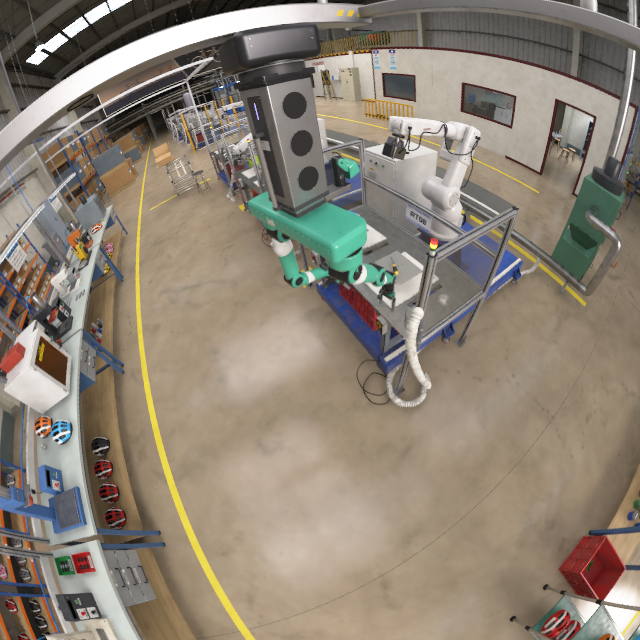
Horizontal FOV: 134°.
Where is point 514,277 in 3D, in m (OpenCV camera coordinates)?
(2.344, -0.512, 2.690)

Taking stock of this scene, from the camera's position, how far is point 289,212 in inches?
33.82

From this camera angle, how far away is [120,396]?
2.575 metres

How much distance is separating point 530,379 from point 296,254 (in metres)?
3.115

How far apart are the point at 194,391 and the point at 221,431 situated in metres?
0.554

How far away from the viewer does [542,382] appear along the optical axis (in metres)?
2.016

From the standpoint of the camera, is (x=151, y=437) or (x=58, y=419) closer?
(x=58, y=419)

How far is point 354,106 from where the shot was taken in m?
10.110

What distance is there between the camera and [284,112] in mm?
574

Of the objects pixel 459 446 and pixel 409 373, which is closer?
pixel 459 446

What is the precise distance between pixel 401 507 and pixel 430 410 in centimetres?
85.0

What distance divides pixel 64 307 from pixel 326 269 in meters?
3.176

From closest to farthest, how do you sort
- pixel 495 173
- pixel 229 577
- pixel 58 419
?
pixel 229 577 → pixel 58 419 → pixel 495 173

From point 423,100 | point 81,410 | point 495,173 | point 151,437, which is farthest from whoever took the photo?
point 423,100

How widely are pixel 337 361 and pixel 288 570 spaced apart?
1.910m

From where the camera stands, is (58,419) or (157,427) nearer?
(58,419)

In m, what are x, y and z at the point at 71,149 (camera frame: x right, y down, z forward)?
(-9.672, -6.636, 5.935)

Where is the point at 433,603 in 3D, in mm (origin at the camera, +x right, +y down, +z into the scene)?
(851, 2125, 1116)

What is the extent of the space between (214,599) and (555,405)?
3514 millimetres

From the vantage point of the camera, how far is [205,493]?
1895mm

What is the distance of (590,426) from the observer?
1.602 metres

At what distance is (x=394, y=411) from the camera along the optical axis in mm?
2164

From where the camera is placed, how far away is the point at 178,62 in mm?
9144
